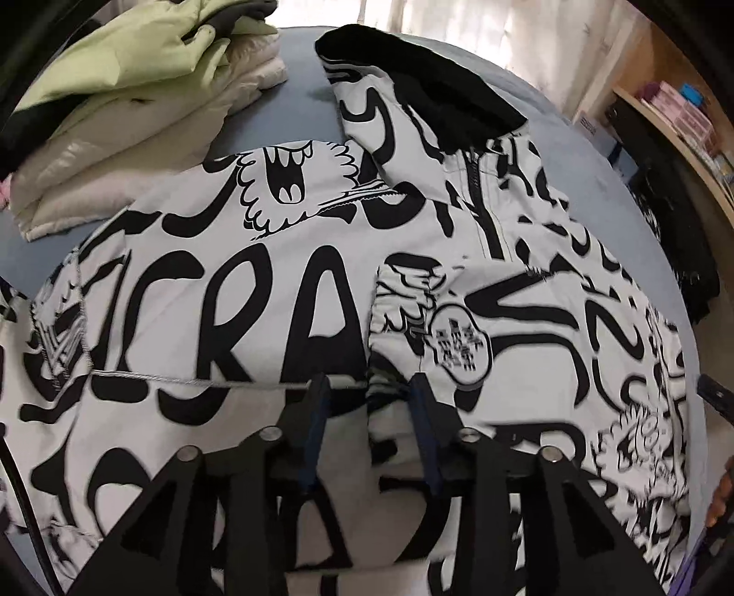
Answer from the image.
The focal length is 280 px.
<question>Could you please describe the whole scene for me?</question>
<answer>A white jacket-like garment with bold black lettering and doodles lies spread out on a grey-blue surface, with another piece of similarly printed fabric on its right side. Folded pale green and cream fabrics are piled at the upper left, and a light curtain hangs at the back beside a wooden shelf holding some small items. Two dark gripper fingers reach in from the bottom of the view.</answer>
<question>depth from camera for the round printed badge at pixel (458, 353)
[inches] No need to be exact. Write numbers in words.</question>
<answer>Six inches.</answer>
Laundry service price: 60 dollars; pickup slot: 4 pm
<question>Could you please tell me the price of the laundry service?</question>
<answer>The laundry service price is 60 dollars.</answer>
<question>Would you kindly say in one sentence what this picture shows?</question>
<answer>A dark gripper is held over black-and-white patterned clothing laid out on a grey-blue surface, with folded fabrics nearby.</answer>
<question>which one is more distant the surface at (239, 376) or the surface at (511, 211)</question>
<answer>The surface at (511, 211).</answer>
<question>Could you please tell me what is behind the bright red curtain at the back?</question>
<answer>The curtain at the back is actually whitish rather than bright red, and what is behind it can't be seen.</answer>
